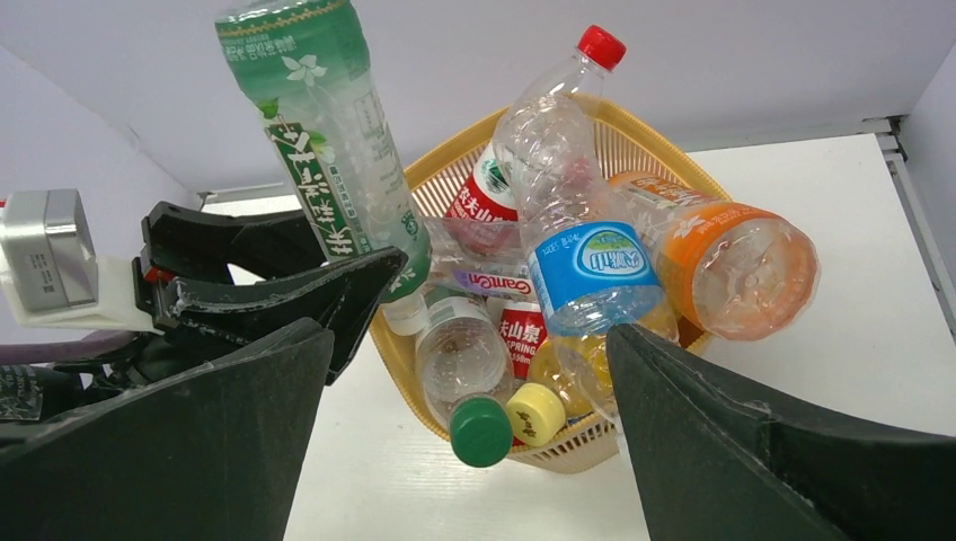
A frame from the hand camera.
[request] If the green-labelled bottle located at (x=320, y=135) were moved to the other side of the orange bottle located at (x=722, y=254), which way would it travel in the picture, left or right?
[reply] Right
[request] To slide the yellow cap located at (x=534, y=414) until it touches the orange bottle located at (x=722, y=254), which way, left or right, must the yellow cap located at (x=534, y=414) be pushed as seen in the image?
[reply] Right
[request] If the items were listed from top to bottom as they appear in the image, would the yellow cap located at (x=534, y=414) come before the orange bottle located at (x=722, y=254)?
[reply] No
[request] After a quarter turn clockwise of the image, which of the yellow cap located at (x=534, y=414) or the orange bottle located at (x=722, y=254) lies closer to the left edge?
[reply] The yellow cap
